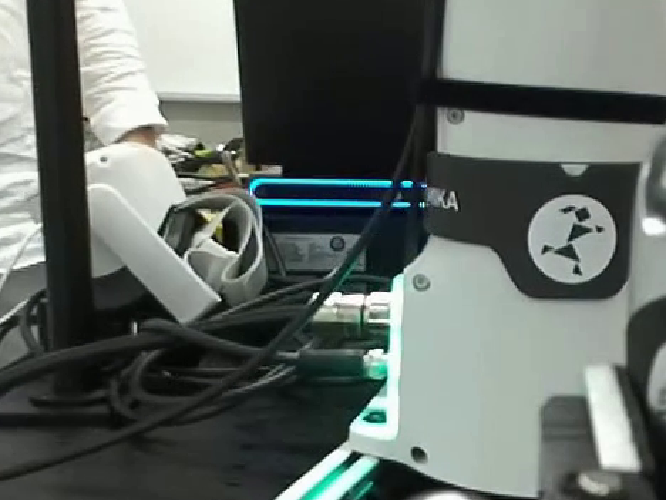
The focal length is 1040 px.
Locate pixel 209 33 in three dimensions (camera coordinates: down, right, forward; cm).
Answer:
(-63.3, -34.7, 323.2)

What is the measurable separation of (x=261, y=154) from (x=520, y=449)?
1.621 feet

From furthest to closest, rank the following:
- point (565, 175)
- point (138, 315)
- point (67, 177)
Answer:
point (138, 315) → point (67, 177) → point (565, 175)

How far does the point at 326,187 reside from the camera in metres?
0.870

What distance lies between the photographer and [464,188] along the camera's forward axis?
1.437ft

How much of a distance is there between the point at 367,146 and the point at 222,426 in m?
0.328

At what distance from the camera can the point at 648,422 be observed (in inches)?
5.65

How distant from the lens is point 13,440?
0.627m

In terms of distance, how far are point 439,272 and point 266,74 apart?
0.439m

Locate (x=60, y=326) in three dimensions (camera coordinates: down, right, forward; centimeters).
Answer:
(4.7, -16.0, 66.3)

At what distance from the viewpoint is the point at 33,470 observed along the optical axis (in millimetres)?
576

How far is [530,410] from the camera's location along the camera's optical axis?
0.428m

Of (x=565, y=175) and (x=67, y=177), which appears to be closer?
(x=565, y=175)

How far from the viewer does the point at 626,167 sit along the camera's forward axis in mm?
417

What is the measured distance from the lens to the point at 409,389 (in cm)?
46.6

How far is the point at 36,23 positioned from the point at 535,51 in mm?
333

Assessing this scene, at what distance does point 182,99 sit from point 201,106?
0.187 ft

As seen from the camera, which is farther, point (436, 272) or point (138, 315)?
point (138, 315)

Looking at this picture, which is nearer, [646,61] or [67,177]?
[646,61]

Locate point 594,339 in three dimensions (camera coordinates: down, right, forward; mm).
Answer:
(37, 109, 424)

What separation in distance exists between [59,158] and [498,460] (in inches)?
13.49

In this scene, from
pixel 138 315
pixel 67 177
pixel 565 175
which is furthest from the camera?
pixel 138 315

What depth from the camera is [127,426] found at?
0.634m
